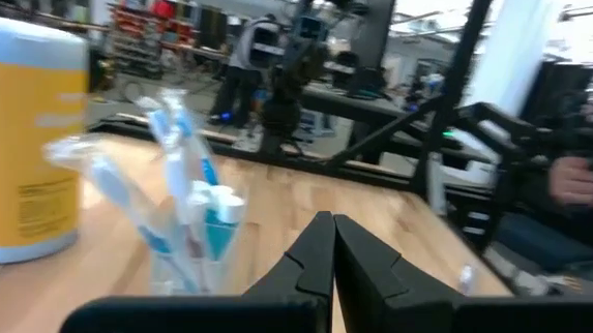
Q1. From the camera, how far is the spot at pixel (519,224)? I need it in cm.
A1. roughly 157.7 cm

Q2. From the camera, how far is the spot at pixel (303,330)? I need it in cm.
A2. roughly 3.5 cm

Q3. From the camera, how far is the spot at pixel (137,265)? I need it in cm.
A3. roughly 35.5 cm

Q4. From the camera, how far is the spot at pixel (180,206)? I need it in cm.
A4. roughly 21.4 cm

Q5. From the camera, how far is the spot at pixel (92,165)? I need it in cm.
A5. roughly 18.8 cm

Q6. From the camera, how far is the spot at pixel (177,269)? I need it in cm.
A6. roughly 27.4 cm

